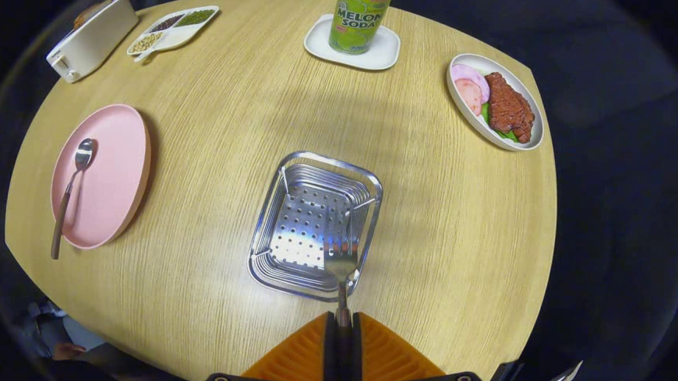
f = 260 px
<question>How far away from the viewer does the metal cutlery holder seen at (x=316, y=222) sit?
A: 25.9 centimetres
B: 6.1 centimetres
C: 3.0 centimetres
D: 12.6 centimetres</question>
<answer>A</answer>
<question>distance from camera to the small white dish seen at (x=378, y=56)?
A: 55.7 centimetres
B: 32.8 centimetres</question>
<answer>B</answer>
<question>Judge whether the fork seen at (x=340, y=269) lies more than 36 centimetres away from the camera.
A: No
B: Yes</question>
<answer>A</answer>
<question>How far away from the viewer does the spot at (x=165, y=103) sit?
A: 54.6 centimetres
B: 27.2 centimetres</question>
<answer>B</answer>
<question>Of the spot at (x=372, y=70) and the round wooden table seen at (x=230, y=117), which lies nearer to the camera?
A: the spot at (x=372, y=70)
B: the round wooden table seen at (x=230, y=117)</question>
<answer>B</answer>
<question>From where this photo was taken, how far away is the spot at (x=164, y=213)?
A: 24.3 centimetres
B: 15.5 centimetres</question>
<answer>A</answer>
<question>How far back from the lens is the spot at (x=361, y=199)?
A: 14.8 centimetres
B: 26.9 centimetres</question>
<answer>B</answer>
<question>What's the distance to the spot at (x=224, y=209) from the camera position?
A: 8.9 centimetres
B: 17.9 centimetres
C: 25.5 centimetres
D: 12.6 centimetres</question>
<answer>C</answer>
